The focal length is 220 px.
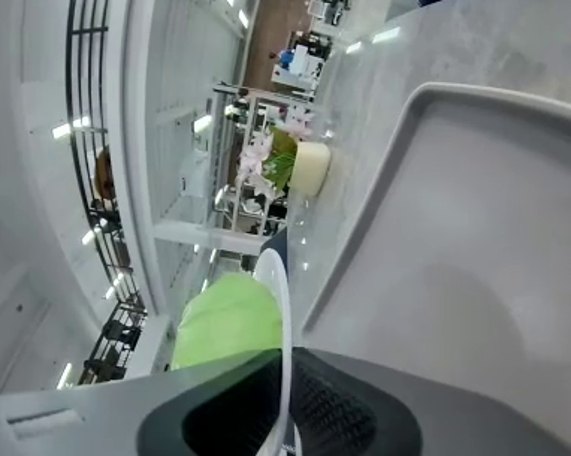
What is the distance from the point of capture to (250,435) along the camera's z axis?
7.7cm

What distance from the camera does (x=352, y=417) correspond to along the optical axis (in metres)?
0.061

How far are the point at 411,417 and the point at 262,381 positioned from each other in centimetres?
5.9

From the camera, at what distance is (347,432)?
6.0cm

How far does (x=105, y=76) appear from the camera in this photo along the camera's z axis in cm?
242.7

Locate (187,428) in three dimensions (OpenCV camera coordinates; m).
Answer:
(-0.029, 0.059, 0.050)

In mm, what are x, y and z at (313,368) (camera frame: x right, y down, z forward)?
(11, 57, 82)

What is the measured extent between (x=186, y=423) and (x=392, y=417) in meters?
0.062

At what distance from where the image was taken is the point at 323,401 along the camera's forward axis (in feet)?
0.242

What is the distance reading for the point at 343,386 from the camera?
0.223 ft

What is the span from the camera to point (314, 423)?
0.078 meters

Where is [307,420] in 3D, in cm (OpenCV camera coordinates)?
(1.0, 8.7, 8.3)

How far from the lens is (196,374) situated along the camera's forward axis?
0.072 m

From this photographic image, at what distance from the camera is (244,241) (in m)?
3.536
